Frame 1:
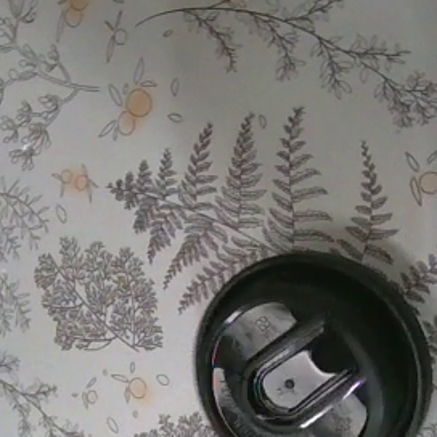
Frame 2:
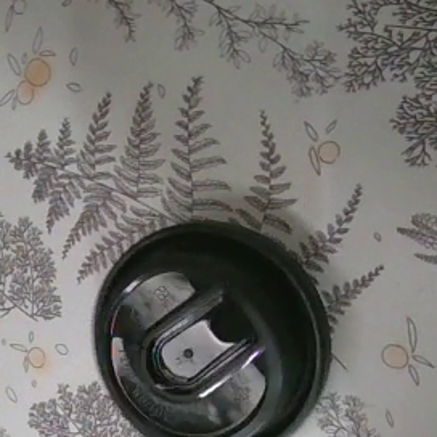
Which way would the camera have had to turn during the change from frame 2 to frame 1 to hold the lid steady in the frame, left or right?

right

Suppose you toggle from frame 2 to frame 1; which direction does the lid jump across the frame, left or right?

right

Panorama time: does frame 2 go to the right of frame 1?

yes

